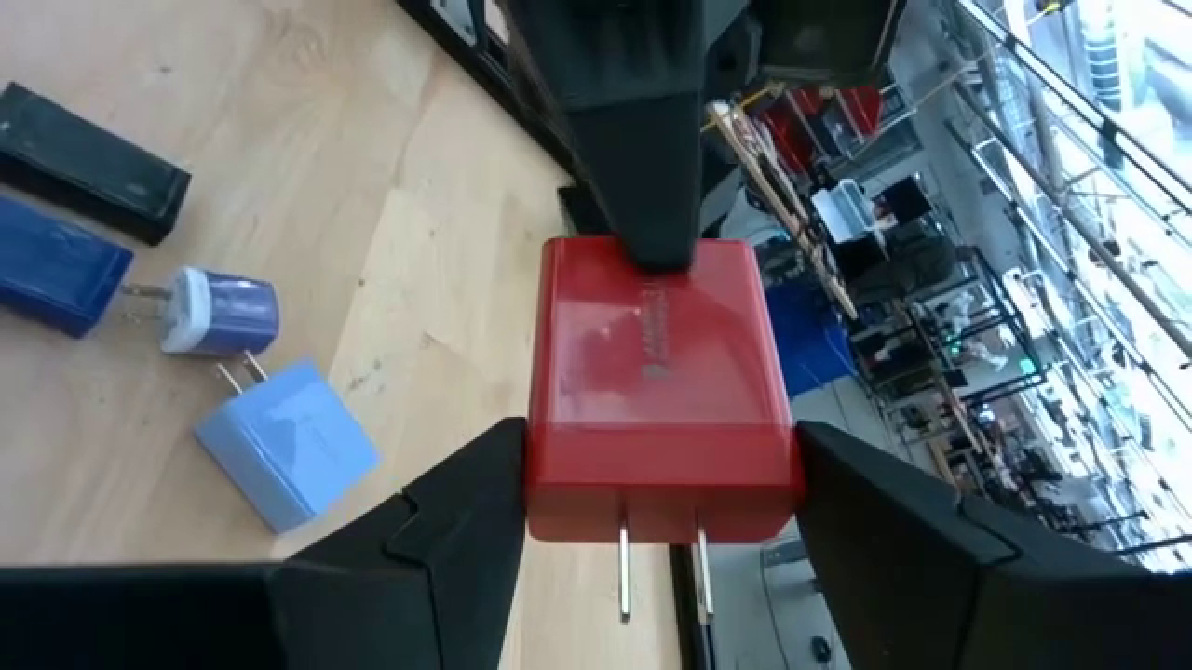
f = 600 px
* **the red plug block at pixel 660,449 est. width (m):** 0.042
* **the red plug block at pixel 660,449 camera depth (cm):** 9.4
